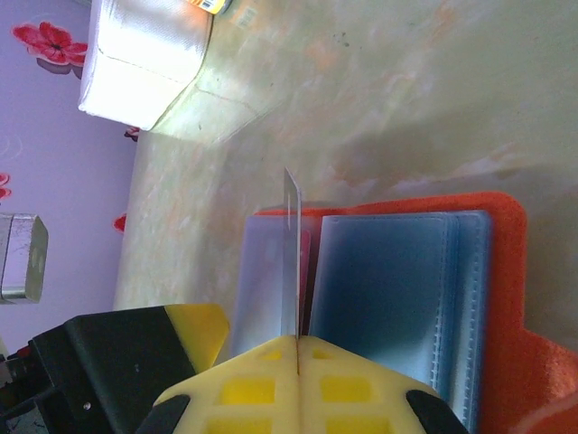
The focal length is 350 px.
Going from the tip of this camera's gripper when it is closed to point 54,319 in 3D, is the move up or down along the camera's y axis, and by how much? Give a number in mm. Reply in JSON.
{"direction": "down", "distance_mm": 129}

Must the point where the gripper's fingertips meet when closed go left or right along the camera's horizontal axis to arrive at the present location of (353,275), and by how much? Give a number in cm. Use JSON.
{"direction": "right", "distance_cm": 1.9}

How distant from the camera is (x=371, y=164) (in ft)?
0.445

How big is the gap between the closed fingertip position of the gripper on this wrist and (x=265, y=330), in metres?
0.075

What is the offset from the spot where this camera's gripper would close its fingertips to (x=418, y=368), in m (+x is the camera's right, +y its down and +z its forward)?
(0.032, 0.004, 0.000)

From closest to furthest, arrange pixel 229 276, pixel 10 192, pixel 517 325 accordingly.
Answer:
pixel 517 325, pixel 229 276, pixel 10 192

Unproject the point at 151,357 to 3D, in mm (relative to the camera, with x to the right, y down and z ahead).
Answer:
(-55, 55, 137)

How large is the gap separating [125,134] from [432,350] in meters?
0.692

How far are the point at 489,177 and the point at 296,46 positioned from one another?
0.468 feet

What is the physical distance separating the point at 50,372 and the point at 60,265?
0.541 metres

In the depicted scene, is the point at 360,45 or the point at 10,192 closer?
the point at 360,45

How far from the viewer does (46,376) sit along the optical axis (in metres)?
0.128

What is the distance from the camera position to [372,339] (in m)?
0.106

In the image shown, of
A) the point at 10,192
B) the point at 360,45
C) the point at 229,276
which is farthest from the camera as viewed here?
the point at 10,192

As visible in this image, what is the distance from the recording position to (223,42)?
30.5 cm

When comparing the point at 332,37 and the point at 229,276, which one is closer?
the point at 332,37

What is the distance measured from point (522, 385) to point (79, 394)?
0.140 m

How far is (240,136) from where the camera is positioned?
0.793 feet

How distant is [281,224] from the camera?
163 mm

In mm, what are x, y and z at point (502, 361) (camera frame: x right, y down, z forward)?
(52, 35, 85)

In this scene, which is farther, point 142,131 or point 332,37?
point 142,131

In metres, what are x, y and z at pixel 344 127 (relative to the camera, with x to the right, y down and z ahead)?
(0.023, -0.039, 0.153)

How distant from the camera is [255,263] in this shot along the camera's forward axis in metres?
0.178

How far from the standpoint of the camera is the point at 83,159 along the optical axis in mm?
613

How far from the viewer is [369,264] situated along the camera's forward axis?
11.1 cm

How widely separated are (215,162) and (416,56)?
0.182m

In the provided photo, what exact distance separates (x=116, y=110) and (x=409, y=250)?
45.4cm
